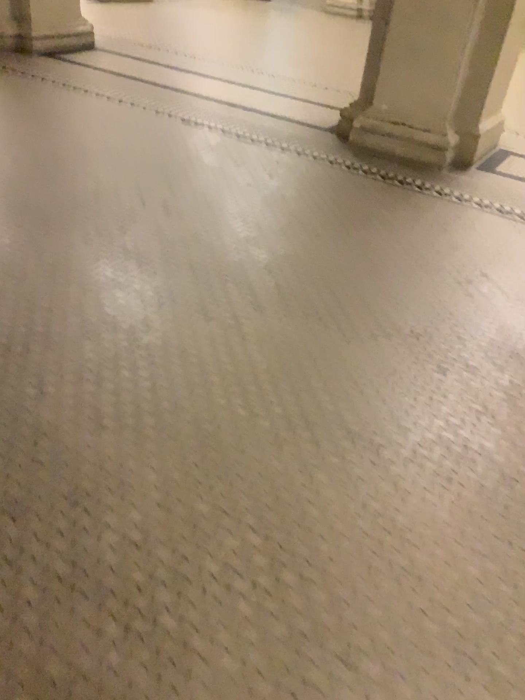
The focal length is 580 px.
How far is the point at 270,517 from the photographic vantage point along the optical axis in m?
1.46

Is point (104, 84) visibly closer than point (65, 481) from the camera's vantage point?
No

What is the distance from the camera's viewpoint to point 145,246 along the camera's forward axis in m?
2.61

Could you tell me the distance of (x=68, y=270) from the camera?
7.73ft

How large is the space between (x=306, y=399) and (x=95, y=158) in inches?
93.1

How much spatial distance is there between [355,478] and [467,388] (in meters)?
0.64

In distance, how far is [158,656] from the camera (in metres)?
1.15

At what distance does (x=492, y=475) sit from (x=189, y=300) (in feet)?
4.09

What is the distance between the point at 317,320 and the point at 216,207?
1126mm

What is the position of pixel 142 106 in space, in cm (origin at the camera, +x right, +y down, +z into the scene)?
(-93, -184, 454)

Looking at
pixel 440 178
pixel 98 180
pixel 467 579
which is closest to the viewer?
pixel 467 579

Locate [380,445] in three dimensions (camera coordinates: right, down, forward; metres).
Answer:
(0.35, 0.30, 1.71)

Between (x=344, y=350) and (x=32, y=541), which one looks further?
(x=344, y=350)

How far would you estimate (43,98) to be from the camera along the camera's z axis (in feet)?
14.5

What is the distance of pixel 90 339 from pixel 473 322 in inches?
59.0

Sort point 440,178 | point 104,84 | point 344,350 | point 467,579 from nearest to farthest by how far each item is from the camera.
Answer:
point 467,579 → point 344,350 → point 440,178 → point 104,84

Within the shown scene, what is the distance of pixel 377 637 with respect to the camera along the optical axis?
1.23m

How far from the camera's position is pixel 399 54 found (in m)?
3.87

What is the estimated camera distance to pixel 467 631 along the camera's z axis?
4.15ft

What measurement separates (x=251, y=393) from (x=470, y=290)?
129cm

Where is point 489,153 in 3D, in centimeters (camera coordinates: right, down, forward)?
(174, -144, 443)

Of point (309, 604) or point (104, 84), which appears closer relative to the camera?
point (309, 604)

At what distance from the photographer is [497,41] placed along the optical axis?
12.4ft
